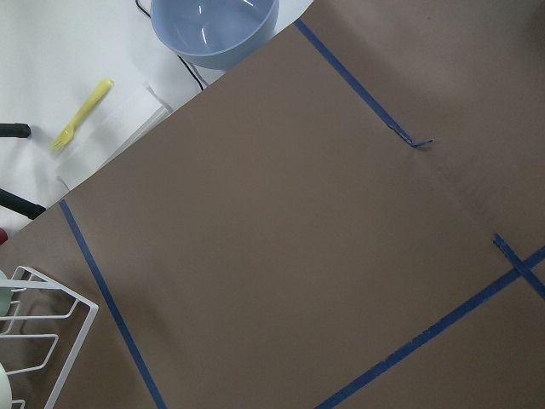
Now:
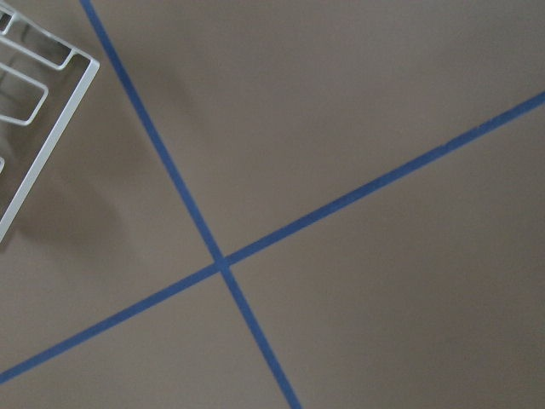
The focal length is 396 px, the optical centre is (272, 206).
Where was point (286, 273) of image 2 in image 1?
out of view
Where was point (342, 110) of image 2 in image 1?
[294, 333]
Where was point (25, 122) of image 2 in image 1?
[41, 365]
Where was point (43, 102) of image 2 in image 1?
[55, 345]
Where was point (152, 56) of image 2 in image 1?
[139, 297]
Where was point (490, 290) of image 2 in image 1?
out of view
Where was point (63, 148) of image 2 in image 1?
[72, 382]
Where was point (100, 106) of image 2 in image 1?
[100, 343]
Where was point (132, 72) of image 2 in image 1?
[123, 312]
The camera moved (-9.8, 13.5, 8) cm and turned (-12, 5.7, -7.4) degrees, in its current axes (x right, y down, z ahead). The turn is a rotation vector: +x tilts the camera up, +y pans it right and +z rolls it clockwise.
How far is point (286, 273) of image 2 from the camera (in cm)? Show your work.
In image 1: out of view, so can't triangulate
Depth: about 36.8 cm
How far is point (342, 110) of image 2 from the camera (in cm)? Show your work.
In image 1: (294, 333)
Lens distortion: small
With the camera's turn undone = (294, 333) rotated by (12, -5.7, 7.4) degrees = (244, 246)
Shift in y = 246 - 110 = 136 px
Pixels from centre = 246 - 206 = 40 px
Depth = (focal length * move down - pixels from centre * move ahead) / shift = (396 * 13.5 - 40 * 8) / 136 = (5346 - 320) / 136 = 5026 / 136 = 37.0 cm
